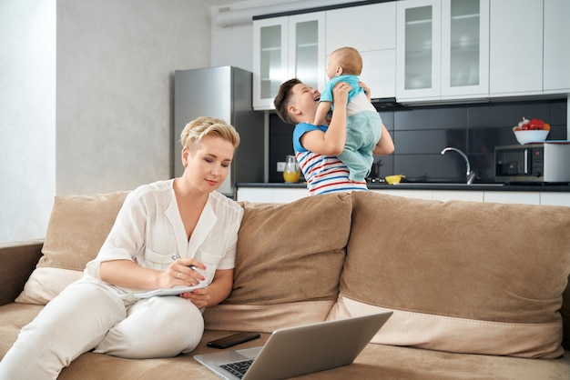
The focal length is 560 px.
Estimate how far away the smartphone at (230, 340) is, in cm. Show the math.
Opposite edges: (209, 347), (257, 333)
True size across the view ≈ 15.6 cm
Size in pixels = √((257 − 209)² + (347 − 333)²) = 50 px
Depth = focal length × true size / size in pixels = 560 × 15.6 / 50 = 174.7 cm
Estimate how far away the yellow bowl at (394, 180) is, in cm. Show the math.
Opposite edges: (384, 179), (404, 177)
True size across the view ≈ 15.7 cm
Size in pixels = √((404 − 384)² + (179 − 177)²) = 20 px
Depth = focal length × true size / size in pixels = 560 × 15.7 / 20 = 439.6 cm
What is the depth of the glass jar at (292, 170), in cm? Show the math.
Opposite edges: (293, 155), (290, 183)
True size across the view ≈ 24.4 cm
Size in pixels = √((293 − 290)² + (183 − 155)²) = 28 px
Depth = focal length × true size / size in pixels = 560 × 24.4 / 28 = 488.0 cm
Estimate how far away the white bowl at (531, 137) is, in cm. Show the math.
Opposite edges: (514, 134), (549, 132)
True size across the view ≈ 25.1 cm
Size in pixels = √((549 − 514)² + (134 − 132)²) = 35 px
Depth = focal length × true size / size in pixels = 560 × 25.1 / 35 = 401.6 cm
